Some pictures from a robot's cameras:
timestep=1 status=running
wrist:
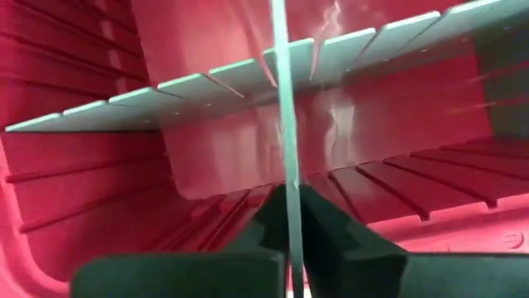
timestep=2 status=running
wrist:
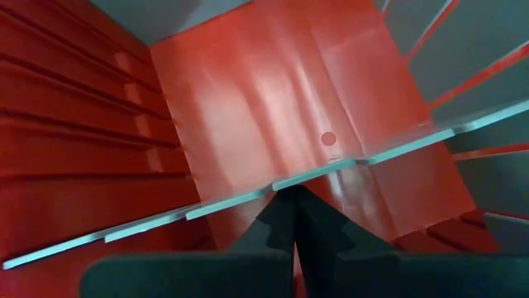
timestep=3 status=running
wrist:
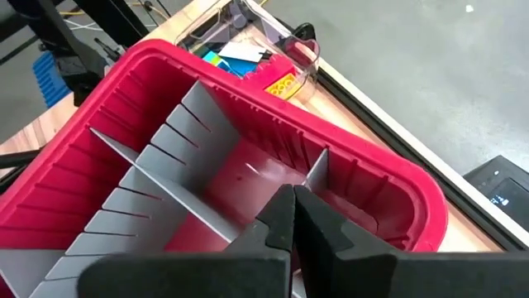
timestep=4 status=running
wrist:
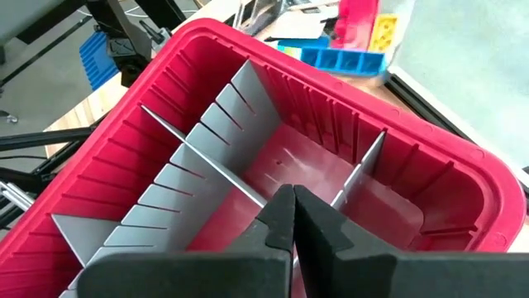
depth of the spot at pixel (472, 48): 1268 millimetres
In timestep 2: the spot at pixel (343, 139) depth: 226 millimetres
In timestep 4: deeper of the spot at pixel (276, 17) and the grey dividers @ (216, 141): the spot at pixel (276, 17)
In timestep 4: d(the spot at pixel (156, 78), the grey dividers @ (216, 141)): 119 millimetres
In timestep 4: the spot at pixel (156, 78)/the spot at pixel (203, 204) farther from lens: the spot at pixel (203, 204)
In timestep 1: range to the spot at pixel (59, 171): 176 millimetres
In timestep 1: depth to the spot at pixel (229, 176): 295 millimetres
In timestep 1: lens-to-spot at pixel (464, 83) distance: 265 millimetres
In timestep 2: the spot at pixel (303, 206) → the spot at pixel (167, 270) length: 55 millimetres
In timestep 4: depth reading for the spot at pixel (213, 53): 392 millimetres
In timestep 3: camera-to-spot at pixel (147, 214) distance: 390 millimetres
